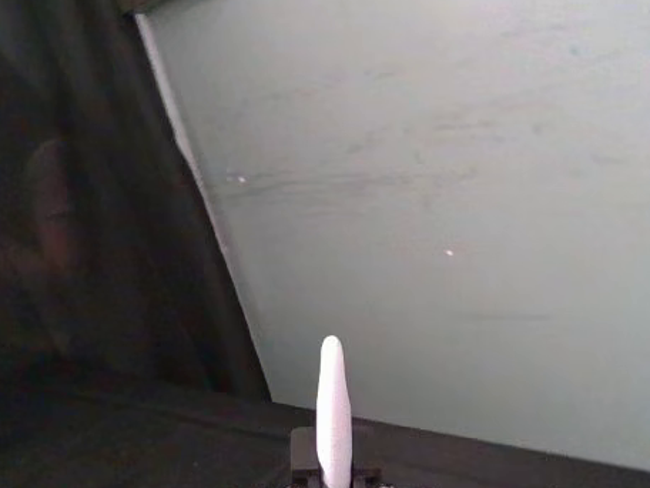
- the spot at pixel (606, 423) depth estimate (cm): 70.8
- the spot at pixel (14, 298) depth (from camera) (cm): 84.3
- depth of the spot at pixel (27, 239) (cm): 84.3
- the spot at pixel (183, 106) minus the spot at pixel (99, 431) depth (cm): 32.5
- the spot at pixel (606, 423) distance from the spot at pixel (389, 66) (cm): 51.2
